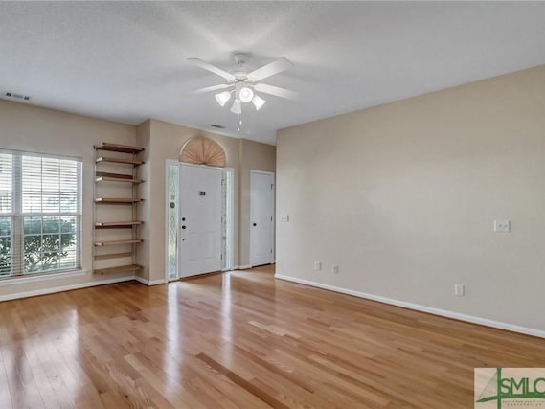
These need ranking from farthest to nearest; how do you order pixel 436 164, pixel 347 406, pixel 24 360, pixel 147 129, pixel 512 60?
1. pixel 147 129
2. pixel 436 164
3. pixel 512 60
4. pixel 24 360
5. pixel 347 406

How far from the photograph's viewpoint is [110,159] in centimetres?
466

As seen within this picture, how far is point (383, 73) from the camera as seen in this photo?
3.21 metres

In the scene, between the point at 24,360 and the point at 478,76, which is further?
the point at 478,76

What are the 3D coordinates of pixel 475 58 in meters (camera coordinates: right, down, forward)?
(1.93, -1.39, 2.91)

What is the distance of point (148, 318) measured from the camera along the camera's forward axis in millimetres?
3435

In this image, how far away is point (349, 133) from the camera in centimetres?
451

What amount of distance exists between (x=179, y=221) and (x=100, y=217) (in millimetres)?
1246

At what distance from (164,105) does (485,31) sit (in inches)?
146

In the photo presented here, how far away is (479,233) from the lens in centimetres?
337

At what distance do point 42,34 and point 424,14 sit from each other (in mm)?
3023

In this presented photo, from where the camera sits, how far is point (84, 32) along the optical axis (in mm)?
2419

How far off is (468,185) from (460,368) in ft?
6.44

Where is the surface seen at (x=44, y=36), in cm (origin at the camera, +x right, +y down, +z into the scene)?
(-191, -140, 248)

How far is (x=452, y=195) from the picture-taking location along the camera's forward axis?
356 centimetres

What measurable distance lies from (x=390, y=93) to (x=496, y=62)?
42.0 inches

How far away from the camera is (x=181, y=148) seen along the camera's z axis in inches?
208

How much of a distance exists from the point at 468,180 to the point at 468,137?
0.49 m

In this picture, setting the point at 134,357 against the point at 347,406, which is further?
the point at 134,357

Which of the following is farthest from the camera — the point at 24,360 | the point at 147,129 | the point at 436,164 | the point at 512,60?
the point at 147,129

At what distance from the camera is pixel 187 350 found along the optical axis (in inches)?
106

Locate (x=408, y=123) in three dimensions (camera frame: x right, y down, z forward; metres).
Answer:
(1.75, -1.05, 3.93)

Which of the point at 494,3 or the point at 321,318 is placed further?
the point at 321,318
